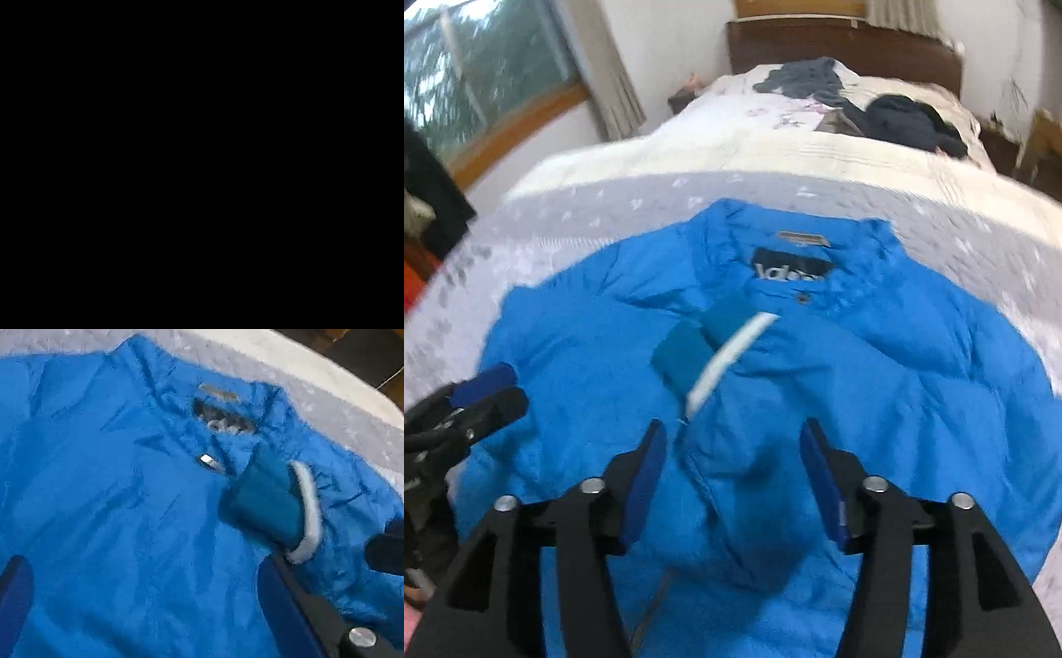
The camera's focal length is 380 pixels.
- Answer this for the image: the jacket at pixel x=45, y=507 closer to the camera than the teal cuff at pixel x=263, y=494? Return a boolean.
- True
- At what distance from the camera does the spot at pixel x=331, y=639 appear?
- About 81 mm.
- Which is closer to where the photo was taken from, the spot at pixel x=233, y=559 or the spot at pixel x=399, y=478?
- Pretty sure it's the spot at pixel x=233, y=559.
